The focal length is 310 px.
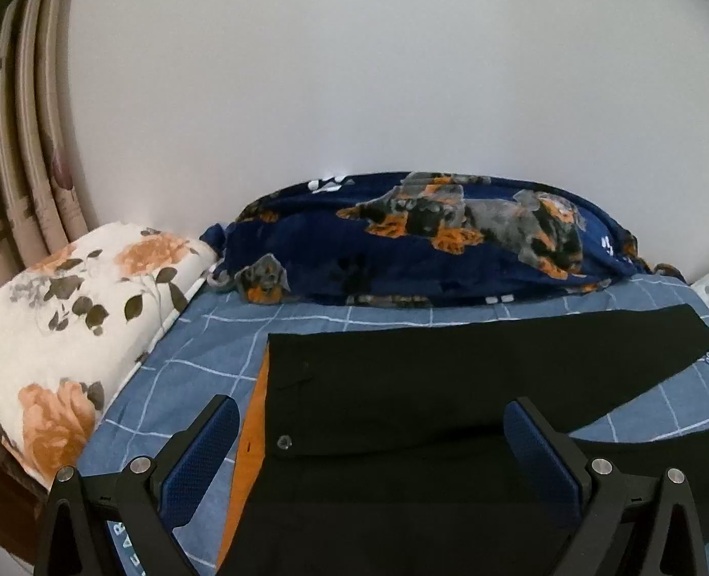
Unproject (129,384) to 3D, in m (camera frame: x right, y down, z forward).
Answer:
(-0.352, 0.142, 0.376)

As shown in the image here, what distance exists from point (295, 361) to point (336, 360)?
5.2 centimetres

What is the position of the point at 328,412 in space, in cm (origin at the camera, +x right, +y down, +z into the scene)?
(-2.8, 12.9, 30.8)

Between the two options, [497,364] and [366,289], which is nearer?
[497,364]

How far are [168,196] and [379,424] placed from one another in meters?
0.694

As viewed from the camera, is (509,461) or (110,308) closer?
(509,461)

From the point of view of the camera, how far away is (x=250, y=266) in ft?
1.774

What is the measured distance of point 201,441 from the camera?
0.079 m

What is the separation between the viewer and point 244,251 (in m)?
0.587

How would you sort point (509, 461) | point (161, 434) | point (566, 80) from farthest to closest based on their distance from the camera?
point (566, 80) > point (161, 434) > point (509, 461)

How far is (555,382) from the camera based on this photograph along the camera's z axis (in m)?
0.312

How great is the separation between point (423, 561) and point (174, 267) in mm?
603

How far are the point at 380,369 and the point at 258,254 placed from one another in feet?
1.036

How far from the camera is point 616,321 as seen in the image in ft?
1.259

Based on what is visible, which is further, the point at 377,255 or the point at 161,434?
the point at 377,255

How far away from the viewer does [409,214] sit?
489mm

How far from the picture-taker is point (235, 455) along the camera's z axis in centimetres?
28.5

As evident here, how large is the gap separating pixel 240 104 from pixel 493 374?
0.648 meters

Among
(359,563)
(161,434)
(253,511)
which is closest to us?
(359,563)

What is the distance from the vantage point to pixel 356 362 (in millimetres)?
371

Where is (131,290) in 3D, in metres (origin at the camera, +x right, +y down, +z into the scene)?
(-0.408, -0.002, 0.466)

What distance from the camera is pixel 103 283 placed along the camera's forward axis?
454mm

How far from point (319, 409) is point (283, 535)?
13.9cm
